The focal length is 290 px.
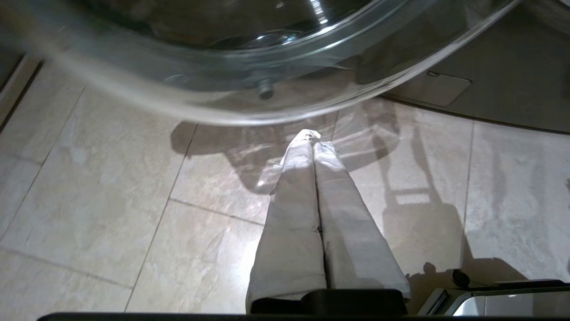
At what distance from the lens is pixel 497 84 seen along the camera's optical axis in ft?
1.949

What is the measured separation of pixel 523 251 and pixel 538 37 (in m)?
0.447

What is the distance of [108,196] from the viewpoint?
685 mm

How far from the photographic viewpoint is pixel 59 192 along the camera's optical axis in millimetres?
690

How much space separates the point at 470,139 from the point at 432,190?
0.563 feet

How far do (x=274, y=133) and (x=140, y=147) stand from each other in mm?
336

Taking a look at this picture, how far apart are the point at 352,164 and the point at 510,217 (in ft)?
1.232

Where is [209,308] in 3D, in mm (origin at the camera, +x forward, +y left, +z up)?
(611, 161, -309)

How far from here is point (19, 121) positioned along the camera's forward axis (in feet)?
2.467

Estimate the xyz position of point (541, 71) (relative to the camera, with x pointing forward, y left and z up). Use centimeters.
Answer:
(53.4, -47.4, 16.8)

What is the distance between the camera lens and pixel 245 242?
25.51 inches

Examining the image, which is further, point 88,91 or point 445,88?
point 88,91

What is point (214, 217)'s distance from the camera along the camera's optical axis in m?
0.667

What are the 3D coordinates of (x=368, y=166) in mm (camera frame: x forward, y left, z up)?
(700, -199, -9)

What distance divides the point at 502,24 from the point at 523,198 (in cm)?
42.2

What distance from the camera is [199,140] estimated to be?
0.727 m

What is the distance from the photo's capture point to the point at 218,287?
620 mm

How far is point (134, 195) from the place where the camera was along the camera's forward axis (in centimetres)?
68.5

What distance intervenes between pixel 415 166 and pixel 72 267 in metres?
0.817

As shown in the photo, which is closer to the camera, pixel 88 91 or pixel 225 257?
pixel 225 257
